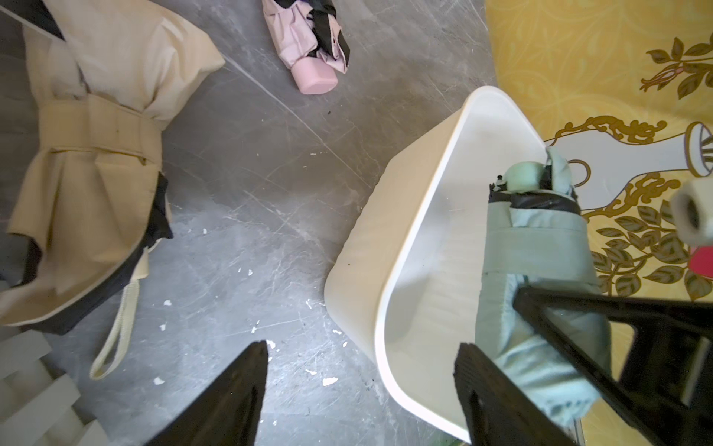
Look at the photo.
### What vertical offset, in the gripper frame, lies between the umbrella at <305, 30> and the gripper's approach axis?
Up by 12.9 cm

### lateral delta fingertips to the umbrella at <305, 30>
Left by 5.0 cm

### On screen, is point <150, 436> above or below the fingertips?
Below

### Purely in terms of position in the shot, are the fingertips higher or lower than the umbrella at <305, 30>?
Lower

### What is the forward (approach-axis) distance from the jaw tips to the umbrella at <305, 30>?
Approximately 22.5 cm

